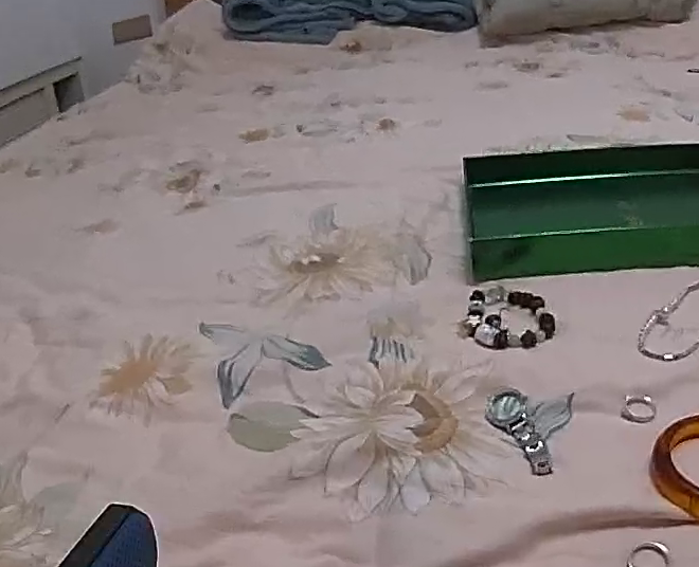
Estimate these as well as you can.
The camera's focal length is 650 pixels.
**How distant is point <357, 523> from the empty green tray at <641, 235>?
[A] 116.1 centimeters
[B] 15.5 centimeters
[C] 30.3 centimeters
[D] 59.3 centimeters**
[C] 30.3 centimeters

**The watch at <524, 425> — depth?
[A] 70.0 centimeters
[B] 33.9 centimeters**
[B] 33.9 centimeters

**Is point <642, 341> or the empty green tray at <641, 235> the nearer one?
[A] the empty green tray at <641, 235>
[B] point <642, 341>**
[B] point <642, 341>

**What's the straight distance from the watch at <524, 425> over to point <221, 379>?
[A] 19.4 centimeters
[B] 13.3 centimeters
[C] 9.1 centimeters**
[A] 19.4 centimeters

**Estimate how far from the lens point <670, 518> is.
[A] 51.1 centimeters
[B] 26.3 centimeters
[C] 98.9 centimeters**
[B] 26.3 centimeters

**How far off is point <590, 510> from point <670, 518>?
[A] 2.7 centimeters
[B] 4.0 centimeters**
[B] 4.0 centimeters

